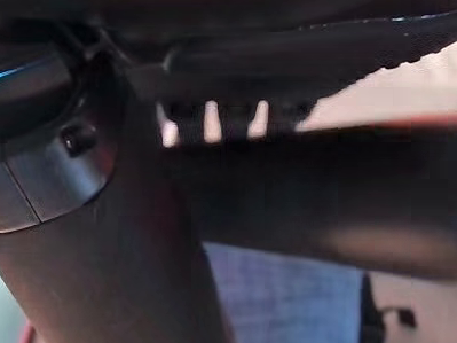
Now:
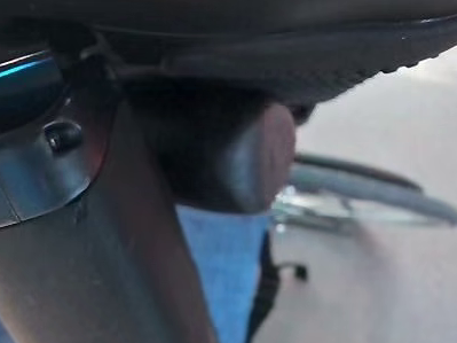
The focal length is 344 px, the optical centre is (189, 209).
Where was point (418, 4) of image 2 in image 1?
on the gripper
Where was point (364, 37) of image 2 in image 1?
on the gripper
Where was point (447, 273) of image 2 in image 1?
out of view
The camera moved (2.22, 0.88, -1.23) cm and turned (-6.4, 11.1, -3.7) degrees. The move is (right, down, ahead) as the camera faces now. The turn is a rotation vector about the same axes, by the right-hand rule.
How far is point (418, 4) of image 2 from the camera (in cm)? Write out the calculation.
Same point in image 1: it moves with the camera, so can't triangulate
Depth by eye ≈ 5.1 cm
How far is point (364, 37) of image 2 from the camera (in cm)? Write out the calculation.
Same point in image 1: it moves with the camera, so can't triangulate
Depth by eye ≈ 5.5 cm
